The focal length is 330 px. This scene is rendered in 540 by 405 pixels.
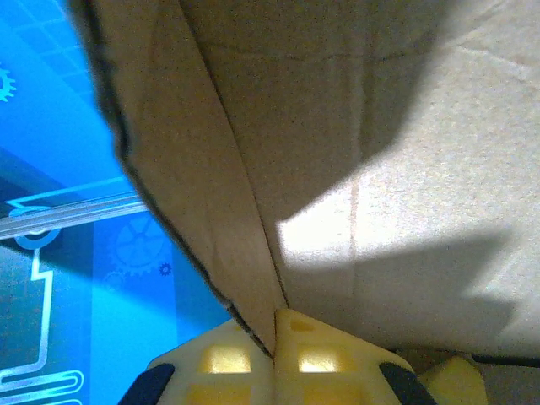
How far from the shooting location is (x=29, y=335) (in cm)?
71.5

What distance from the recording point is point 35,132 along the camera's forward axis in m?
0.545

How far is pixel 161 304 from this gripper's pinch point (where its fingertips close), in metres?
0.681

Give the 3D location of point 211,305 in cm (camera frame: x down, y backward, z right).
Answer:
(21.0, -69.3, -12.6)

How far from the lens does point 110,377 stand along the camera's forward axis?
66.6cm

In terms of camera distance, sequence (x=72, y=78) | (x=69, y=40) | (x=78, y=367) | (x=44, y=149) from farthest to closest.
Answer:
1. (x=78, y=367)
2. (x=44, y=149)
3. (x=72, y=78)
4. (x=69, y=40)

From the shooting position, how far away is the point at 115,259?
75.4 centimetres

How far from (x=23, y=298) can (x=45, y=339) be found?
118mm

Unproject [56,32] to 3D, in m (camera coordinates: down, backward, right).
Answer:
(-0.208, -0.392, -0.257)

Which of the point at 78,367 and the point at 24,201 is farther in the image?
the point at 24,201

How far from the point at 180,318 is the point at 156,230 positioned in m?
0.209

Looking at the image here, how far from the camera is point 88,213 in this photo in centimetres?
77.8

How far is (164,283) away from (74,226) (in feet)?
0.923

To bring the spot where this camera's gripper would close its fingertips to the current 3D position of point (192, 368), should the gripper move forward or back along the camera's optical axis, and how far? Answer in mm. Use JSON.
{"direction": "back", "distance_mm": 31}

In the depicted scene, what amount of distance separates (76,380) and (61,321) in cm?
12.9

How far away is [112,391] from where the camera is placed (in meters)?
0.656

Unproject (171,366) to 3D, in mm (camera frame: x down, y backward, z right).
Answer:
(31, -63, -19)

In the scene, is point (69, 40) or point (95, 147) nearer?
point (69, 40)

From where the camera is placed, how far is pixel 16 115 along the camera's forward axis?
0.503m

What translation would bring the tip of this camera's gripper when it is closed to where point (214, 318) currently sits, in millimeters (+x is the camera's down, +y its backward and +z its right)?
(199, -590, -119)

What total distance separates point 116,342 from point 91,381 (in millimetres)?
84

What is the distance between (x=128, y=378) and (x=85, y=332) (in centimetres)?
14.1

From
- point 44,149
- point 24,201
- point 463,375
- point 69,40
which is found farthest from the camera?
point 24,201

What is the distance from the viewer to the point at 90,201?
0.778m

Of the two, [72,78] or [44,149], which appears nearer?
[72,78]

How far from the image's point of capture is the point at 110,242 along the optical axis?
2.526ft

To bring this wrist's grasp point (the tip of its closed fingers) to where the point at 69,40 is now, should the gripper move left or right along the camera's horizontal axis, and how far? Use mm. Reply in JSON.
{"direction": "left", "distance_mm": 251}
